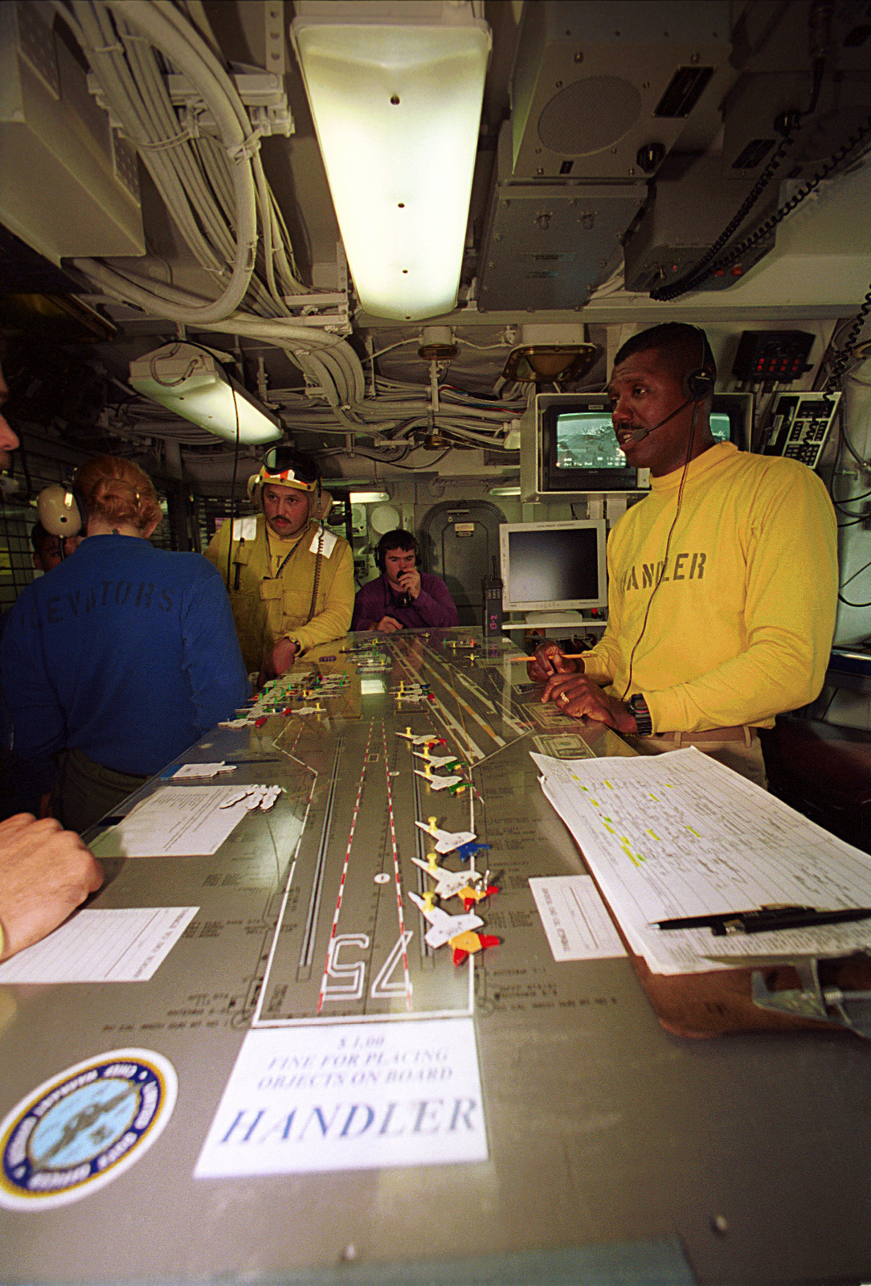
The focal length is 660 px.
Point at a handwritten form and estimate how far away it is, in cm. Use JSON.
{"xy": [173, 825], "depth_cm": 84.4}
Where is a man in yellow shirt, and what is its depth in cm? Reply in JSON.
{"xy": [703, 574], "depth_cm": 126.7}
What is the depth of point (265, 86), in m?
1.149
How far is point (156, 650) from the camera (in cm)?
139.3
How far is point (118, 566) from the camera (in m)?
1.372
